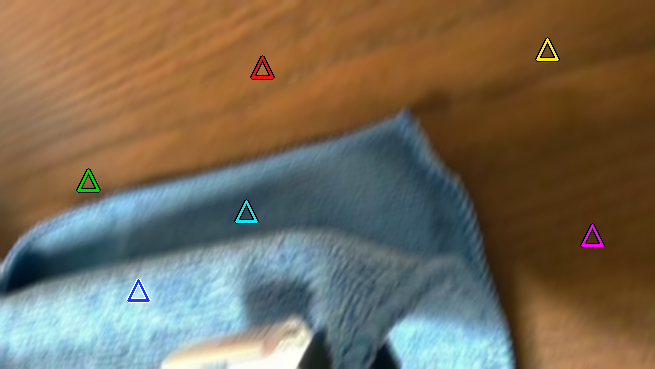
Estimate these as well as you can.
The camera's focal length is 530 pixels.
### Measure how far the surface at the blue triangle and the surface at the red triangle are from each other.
Approximately 3 in

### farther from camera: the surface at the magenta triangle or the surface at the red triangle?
The surface at the red triangle

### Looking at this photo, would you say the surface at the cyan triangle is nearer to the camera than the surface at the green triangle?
Yes

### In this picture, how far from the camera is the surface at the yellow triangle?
Approximately 6 in

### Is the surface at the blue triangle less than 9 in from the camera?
Yes

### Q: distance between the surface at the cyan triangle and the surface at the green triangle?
Approximately 3 in

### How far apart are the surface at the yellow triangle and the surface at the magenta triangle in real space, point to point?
Approximately 2 in

